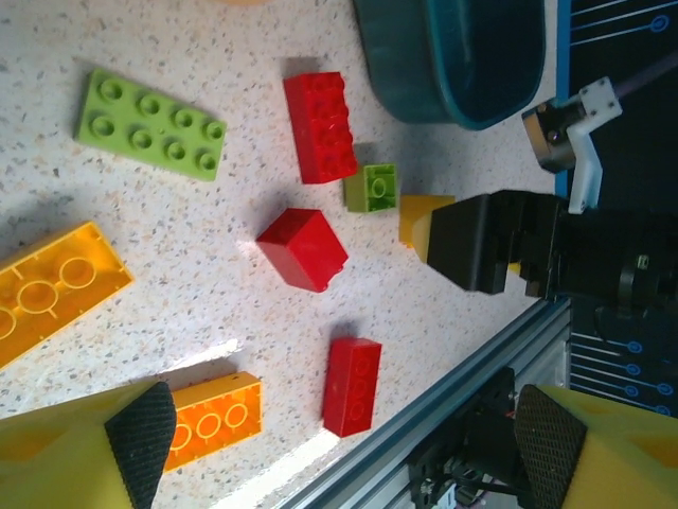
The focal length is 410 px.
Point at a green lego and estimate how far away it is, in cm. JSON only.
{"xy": [130, 121], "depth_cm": 18.3}
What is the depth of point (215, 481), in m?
0.244
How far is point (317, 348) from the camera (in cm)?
28.8
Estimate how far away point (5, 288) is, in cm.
15.2
